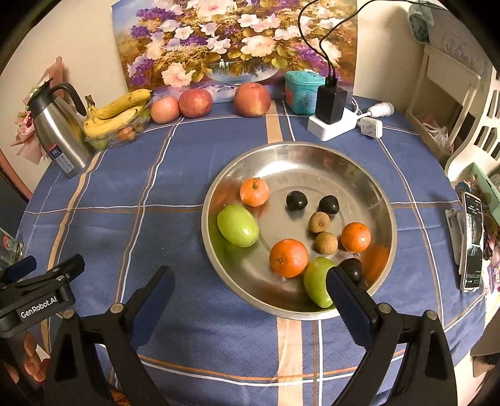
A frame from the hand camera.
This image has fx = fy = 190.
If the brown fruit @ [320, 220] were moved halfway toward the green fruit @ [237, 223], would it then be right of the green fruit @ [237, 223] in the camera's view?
yes
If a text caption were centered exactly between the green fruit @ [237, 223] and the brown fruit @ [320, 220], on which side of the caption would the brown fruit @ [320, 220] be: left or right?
right
